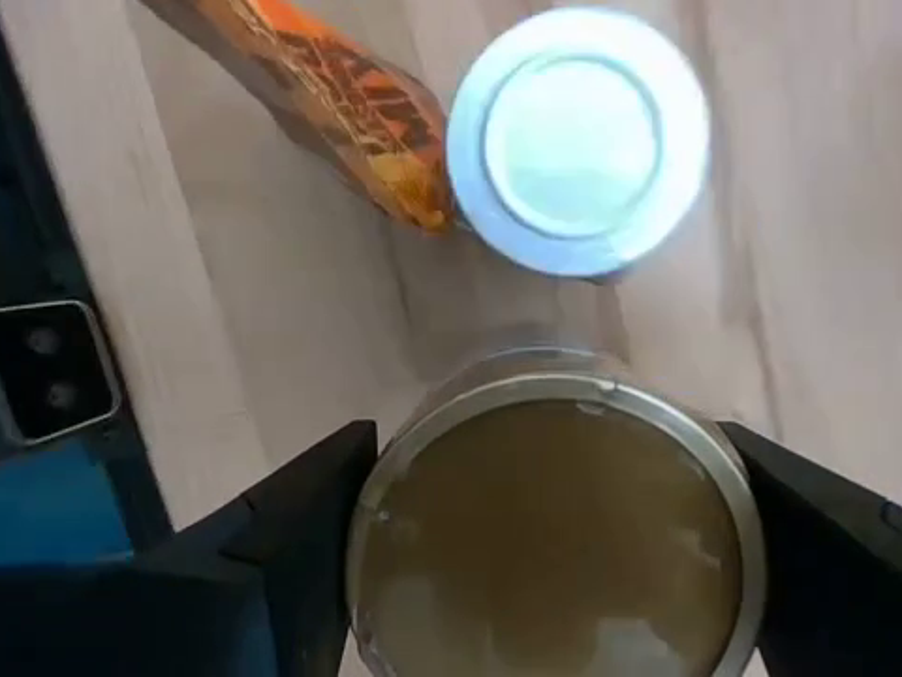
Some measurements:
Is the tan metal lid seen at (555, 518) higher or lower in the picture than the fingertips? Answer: lower
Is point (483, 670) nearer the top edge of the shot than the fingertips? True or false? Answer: false
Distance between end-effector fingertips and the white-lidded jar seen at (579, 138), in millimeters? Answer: about 54 mm
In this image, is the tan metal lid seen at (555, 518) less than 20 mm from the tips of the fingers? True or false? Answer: false
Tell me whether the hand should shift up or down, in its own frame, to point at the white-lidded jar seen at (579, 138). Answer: up
